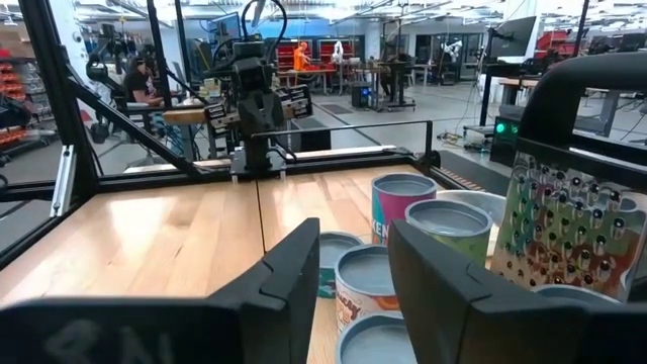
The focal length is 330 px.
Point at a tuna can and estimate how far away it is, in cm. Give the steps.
Position in the image: (457, 222)
Edges: (420, 202), (487, 241)
Size in the image = √((487 − 420)² + (241 − 202)²) = 78 px
Physical size ≈ 6.3 cm
Depth = focal length × physical size ÷ size in the image = 330 × 6.3 ÷ 78 = 26.7 cm
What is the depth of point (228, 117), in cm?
57.4
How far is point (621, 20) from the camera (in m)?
3.906
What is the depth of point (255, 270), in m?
0.068
